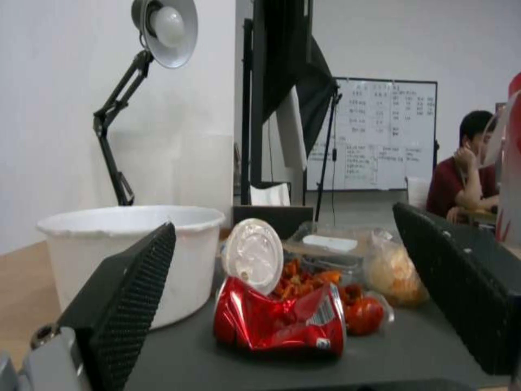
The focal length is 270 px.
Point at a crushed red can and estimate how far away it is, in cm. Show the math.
Pixel: (254, 322)
Edge pixels: (214, 312), (344, 321)
Size in pixels = sqrt((344 - 214)^2 + (321 - 312)^2) = 130 px
True size ≈ 12.6 cm
Depth = focal length * true size / size in pixels = 270 * 12.6 / 130 = 26.2 cm
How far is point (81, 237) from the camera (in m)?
0.259
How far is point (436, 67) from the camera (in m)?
2.820
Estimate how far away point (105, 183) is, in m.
0.766
